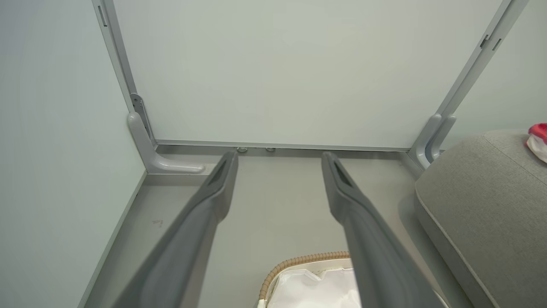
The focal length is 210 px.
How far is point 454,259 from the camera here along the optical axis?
18.13 inches

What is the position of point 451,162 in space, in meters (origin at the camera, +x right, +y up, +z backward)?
(0.426, -0.039, -0.483)

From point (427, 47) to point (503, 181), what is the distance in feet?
1.287

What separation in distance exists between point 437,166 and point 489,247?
0.204 meters

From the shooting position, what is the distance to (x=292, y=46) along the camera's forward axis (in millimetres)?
529

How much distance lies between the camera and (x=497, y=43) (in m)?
0.574

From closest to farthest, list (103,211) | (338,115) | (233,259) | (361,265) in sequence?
(361,265) → (103,211) → (233,259) → (338,115)

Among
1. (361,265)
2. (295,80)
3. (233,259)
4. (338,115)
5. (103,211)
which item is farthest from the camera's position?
(338,115)

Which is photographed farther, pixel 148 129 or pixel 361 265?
pixel 148 129

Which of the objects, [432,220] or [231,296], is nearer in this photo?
[231,296]

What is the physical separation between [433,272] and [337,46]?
64.1 cm

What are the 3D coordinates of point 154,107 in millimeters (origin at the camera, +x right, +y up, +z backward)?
(-346, 113, -591)

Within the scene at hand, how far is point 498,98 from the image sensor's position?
69.3 centimetres

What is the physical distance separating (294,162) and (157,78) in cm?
51.8

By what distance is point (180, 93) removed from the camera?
0.577 m

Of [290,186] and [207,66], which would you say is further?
[290,186]

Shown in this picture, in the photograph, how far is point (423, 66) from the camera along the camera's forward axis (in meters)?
0.598

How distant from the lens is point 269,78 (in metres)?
0.576

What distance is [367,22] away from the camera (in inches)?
20.07

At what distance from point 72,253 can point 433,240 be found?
2.553 feet

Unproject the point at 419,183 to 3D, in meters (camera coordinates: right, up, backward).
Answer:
(0.411, -0.105, -0.575)

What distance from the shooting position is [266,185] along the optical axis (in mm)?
681

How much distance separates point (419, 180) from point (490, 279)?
26.3 centimetres
